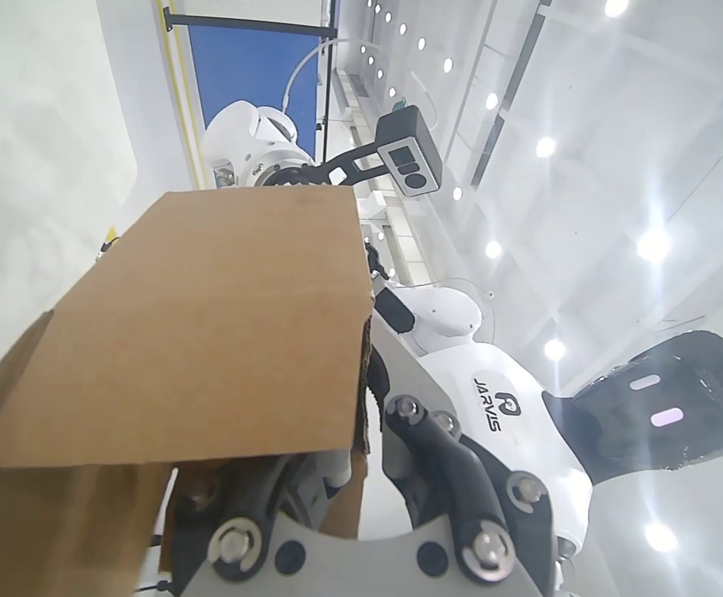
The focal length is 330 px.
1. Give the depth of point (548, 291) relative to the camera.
185.6 in.
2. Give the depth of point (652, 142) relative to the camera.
144.2 in.
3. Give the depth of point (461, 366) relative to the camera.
17.4 in.
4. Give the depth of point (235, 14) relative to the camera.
93.0 in.
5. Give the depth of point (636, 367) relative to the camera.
17.4 in.
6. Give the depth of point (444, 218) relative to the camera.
266.8 in.
